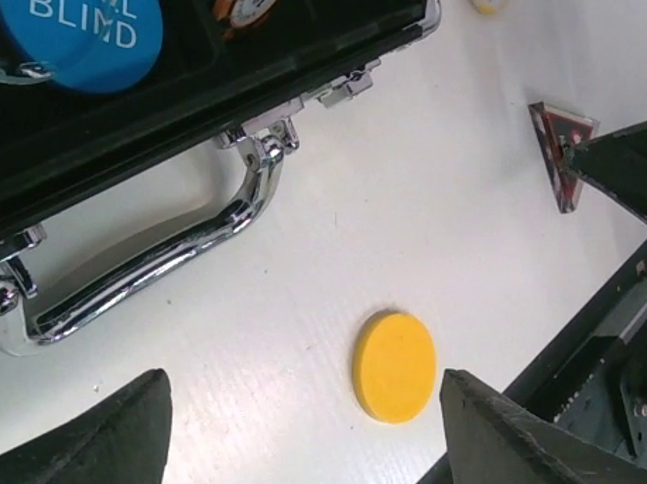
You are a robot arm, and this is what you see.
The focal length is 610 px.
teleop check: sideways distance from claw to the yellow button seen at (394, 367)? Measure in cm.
Looks like 3.9 cm to the right.
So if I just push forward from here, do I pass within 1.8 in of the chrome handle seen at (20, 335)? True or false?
False.
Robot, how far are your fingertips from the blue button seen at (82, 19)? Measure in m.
0.122 m from the fingertips.
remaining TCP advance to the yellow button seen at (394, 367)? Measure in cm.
The yellow button seen at (394, 367) is 7.2 cm ahead.
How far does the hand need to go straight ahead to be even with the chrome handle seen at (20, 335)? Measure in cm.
About 1.6 cm, forward only.
